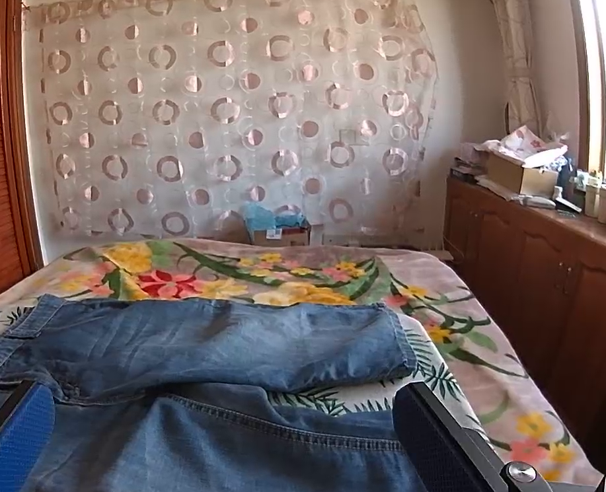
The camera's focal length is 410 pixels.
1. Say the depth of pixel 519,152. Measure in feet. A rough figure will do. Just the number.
6
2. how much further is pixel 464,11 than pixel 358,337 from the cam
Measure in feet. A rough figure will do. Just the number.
6
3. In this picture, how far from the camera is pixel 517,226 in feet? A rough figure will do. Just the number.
6
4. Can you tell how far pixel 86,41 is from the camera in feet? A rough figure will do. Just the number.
6
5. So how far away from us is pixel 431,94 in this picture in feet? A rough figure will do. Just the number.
7
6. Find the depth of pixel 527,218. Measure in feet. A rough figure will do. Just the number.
5
